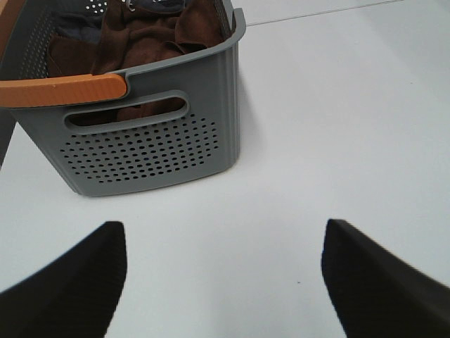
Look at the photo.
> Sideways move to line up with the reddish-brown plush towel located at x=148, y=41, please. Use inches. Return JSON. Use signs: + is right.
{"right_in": -4.1}
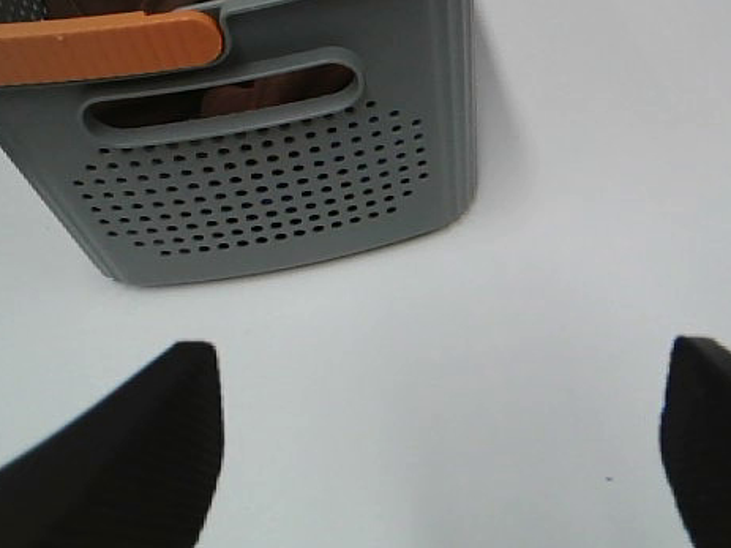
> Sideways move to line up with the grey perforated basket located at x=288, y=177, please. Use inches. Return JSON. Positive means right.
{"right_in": -2.8}
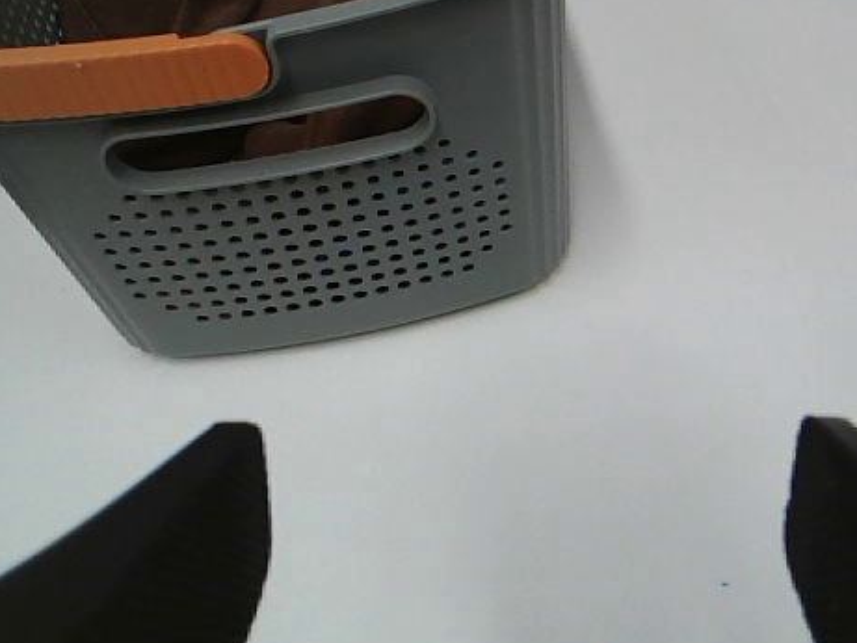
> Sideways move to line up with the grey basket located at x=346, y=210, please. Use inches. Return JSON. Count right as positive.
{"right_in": -2.8}
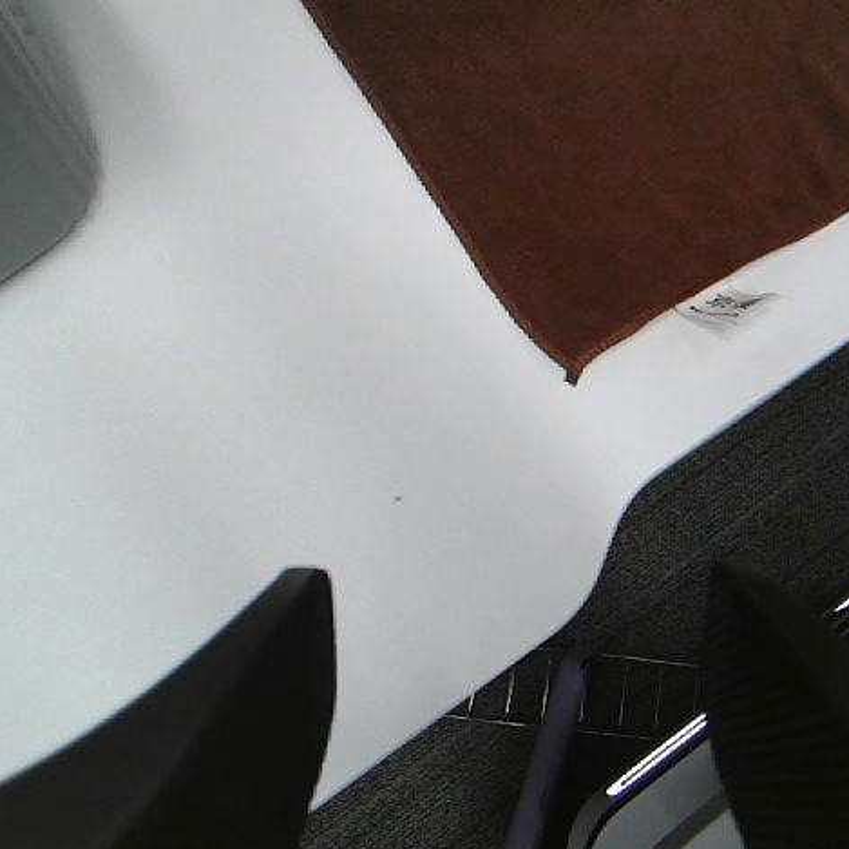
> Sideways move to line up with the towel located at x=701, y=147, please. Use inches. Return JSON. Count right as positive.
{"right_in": 3.2}
